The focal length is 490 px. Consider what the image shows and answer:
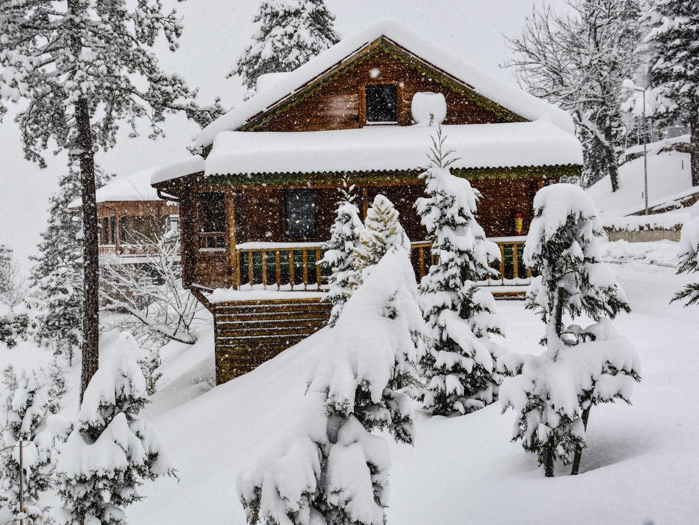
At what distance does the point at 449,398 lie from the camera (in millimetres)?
6792

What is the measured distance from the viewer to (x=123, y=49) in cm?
1211

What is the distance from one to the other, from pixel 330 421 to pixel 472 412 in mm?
3667

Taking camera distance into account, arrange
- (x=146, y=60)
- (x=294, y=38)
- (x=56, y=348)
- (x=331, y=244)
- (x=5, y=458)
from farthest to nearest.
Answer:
(x=56, y=348)
(x=294, y=38)
(x=146, y=60)
(x=331, y=244)
(x=5, y=458)

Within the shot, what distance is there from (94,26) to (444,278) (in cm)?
1058

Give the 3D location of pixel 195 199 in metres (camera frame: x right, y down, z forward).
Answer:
(-4.86, -2.00, 15.21)

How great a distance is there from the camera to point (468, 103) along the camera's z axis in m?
14.4

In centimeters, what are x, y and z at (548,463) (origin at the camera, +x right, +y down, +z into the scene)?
(177, 178, 438)

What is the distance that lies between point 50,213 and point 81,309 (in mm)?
7042

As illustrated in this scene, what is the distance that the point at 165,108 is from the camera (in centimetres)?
1404

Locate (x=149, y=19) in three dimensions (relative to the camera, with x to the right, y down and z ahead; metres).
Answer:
(-5.35, -6.48, 12.79)

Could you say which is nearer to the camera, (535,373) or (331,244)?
(535,373)

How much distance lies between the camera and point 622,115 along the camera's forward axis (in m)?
33.6

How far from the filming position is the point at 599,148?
37794mm

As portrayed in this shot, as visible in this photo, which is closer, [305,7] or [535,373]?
[535,373]

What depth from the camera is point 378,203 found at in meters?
8.99

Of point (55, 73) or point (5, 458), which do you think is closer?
point (5, 458)

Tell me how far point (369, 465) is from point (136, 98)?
44.8 feet

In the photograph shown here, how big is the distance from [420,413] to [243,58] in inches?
963

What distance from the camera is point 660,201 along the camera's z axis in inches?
1183

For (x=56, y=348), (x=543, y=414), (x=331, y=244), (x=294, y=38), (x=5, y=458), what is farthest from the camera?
(x=56, y=348)

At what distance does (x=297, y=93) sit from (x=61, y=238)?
24527mm

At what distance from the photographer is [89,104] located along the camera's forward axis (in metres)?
12.5
